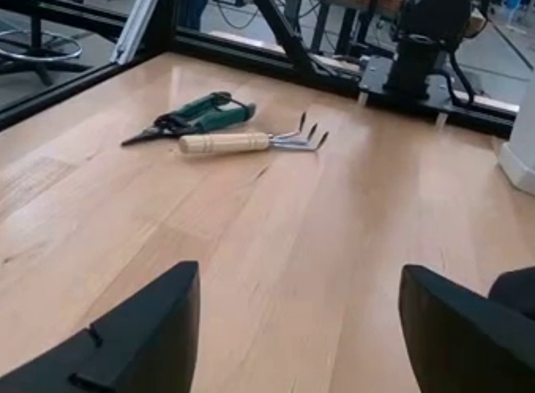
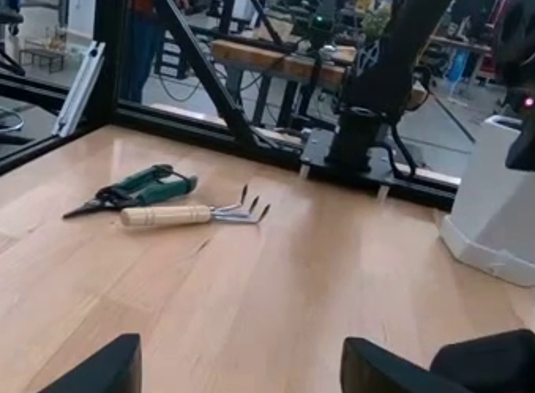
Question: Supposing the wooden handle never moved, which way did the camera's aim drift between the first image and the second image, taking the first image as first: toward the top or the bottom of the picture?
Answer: the top

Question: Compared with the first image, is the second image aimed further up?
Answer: yes

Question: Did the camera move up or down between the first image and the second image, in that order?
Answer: up

